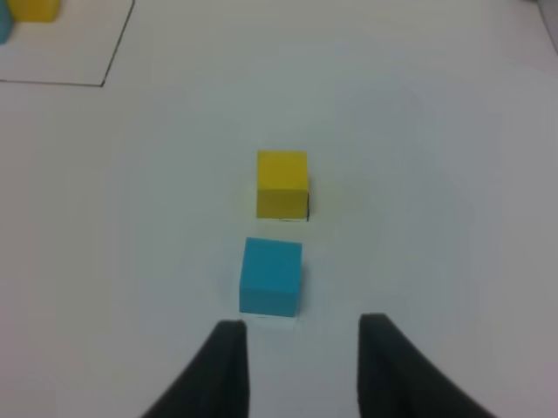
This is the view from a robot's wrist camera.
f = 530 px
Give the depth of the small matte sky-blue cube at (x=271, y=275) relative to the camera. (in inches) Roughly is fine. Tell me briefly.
Estimated at 14 inches.
